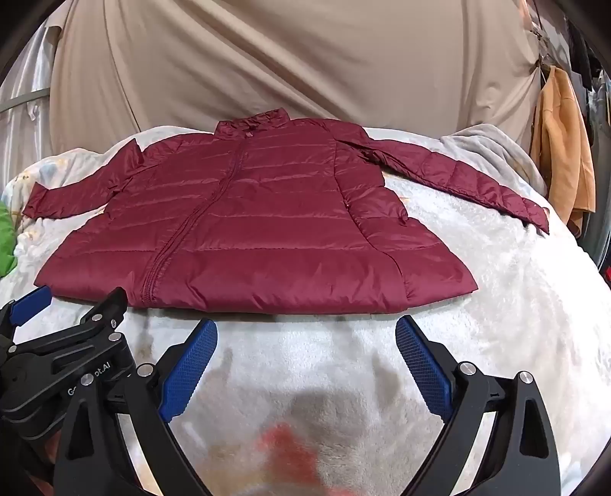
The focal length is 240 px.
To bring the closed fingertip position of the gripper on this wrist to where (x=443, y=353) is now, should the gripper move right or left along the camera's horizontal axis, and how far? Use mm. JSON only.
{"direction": "right", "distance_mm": 53}

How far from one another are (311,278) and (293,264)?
19mm

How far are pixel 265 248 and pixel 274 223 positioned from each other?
1.85 inches

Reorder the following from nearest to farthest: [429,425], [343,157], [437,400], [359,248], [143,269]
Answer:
[437,400]
[429,425]
[143,269]
[359,248]
[343,157]

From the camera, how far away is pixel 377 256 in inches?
8.65

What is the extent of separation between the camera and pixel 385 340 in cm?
18.7

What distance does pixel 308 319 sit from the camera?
7.91 inches

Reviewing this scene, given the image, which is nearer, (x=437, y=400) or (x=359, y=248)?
(x=437, y=400)

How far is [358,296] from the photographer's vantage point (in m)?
0.189

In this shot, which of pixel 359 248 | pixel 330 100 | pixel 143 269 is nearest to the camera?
pixel 143 269

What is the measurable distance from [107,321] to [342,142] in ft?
1.744

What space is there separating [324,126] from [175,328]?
0.553 m

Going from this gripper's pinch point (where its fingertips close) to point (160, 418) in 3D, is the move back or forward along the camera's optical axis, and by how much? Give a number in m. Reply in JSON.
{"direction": "back", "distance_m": 0.084}

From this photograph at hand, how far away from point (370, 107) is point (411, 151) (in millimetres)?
214

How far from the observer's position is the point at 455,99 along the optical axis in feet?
1.721

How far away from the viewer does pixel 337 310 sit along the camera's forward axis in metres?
0.188

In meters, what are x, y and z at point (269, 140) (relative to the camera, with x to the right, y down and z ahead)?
(-0.082, -0.259, 0.491)

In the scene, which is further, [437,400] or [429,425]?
[429,425]

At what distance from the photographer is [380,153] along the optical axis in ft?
1.483

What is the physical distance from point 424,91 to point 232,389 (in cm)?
81.2

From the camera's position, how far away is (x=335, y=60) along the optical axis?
0.461 metres

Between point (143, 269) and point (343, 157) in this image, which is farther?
point (343, 157)

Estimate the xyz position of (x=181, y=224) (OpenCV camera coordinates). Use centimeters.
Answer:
(-13.9, -3.4, 24.0)

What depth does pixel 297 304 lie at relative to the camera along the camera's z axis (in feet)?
0.594

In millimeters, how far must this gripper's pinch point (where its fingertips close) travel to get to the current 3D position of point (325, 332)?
72

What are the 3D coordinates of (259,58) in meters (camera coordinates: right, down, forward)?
(-0.120, -0.502, 0.442)

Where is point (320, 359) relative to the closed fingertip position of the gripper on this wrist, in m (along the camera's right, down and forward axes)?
(0.011, 0.046, 0.046)
